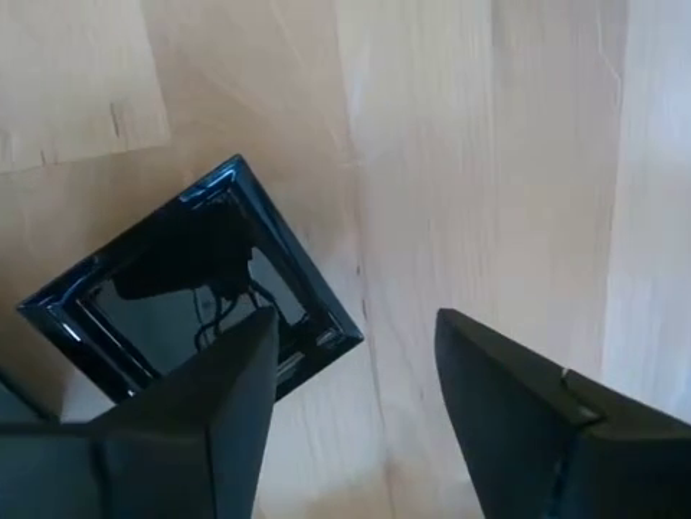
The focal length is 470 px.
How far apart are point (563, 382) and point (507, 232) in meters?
0.066

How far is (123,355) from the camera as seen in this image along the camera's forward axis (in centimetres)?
10.5

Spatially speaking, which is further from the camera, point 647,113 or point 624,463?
point 647,113

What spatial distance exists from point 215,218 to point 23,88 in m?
0.045

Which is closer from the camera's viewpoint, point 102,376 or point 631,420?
point 631,420

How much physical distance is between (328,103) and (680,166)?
4.31 inches

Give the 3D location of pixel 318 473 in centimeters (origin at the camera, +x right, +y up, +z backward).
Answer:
(-0.8, -6.4, -13.9)

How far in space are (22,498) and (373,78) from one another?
0.342ft

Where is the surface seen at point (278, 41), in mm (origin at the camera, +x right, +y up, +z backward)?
(-15, 49, -104)

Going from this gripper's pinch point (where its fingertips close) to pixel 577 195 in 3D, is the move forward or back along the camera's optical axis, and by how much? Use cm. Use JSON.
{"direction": "forward", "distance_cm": 2.6}

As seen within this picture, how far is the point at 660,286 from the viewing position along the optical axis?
0.152 meters

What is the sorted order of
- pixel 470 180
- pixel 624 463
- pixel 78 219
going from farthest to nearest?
pixel 470 180, pixel 78 219, pixel 624 463

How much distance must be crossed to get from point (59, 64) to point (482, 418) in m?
0.107

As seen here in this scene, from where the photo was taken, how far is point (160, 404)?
0.060 metres

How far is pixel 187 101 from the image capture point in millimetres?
101

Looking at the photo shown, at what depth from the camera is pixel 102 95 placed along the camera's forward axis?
0.095 meters

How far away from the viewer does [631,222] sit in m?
0.143

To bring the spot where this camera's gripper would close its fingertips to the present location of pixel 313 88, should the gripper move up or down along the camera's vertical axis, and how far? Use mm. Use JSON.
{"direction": "up", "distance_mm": 58}

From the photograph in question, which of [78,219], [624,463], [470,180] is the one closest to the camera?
[624,463]

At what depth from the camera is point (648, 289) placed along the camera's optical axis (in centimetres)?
15.1

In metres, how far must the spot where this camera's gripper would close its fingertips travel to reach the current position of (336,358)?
0.016

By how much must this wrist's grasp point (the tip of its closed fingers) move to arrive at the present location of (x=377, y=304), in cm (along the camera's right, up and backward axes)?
(0.5, 0.6, -1.7)

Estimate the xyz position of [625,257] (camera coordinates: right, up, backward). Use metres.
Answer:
(0.084, 0.001, -0.146)

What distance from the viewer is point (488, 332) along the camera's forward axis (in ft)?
0.306

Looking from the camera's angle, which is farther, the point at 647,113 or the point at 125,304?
the point at 647,113

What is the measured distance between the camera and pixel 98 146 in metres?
0.096

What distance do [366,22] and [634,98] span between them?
0.081 m
